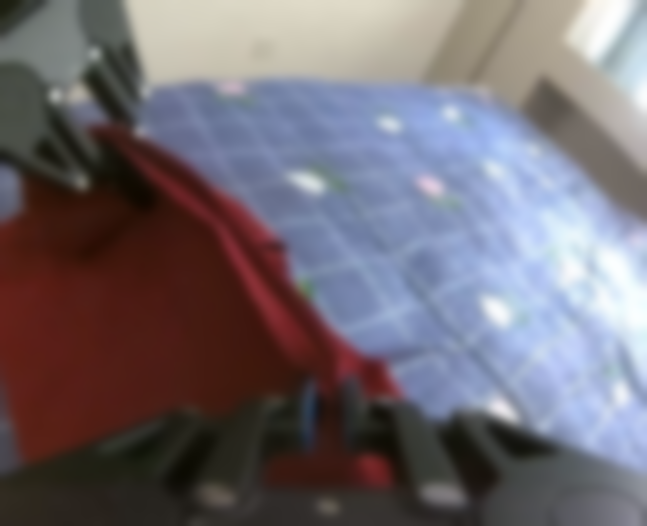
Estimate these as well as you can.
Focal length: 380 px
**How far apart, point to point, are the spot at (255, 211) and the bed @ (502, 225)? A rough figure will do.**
40 centimeters.

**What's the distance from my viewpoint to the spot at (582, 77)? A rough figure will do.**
121 centimeters.

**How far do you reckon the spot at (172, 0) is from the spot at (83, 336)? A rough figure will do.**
120 centimeters.

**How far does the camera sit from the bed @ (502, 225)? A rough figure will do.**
58 centimeters.

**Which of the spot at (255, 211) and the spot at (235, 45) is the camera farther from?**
The spot at (235, 45).

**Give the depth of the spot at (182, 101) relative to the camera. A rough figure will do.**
49 centimeters.

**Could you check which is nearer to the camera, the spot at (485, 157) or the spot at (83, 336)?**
The spot at (83, 336).

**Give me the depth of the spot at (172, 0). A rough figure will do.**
95 centimeters.

